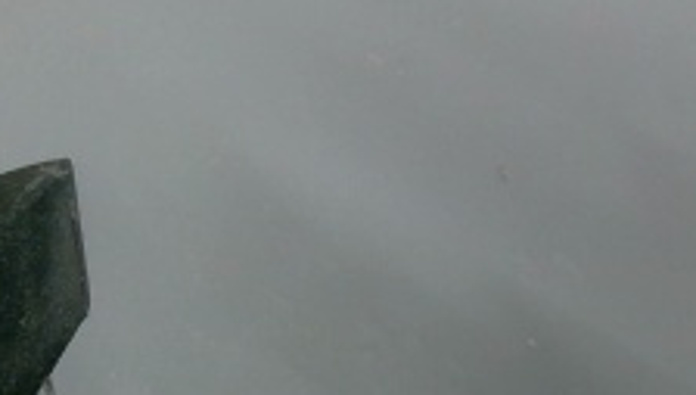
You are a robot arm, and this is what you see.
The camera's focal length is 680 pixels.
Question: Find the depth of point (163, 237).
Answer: 5.4 inches

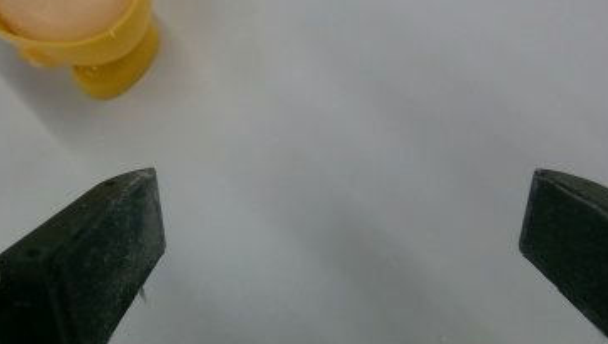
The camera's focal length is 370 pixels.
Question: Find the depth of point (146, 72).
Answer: 7.4 inches

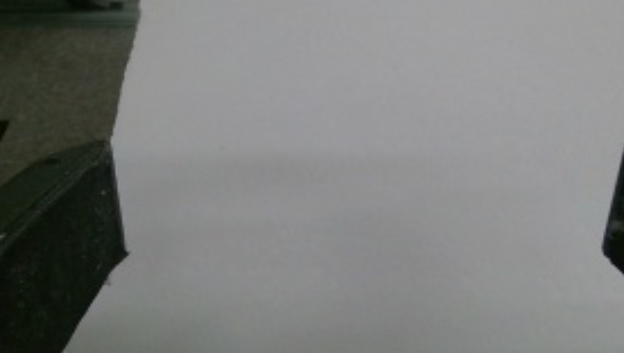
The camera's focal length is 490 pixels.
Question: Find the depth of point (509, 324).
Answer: 5.7 inches

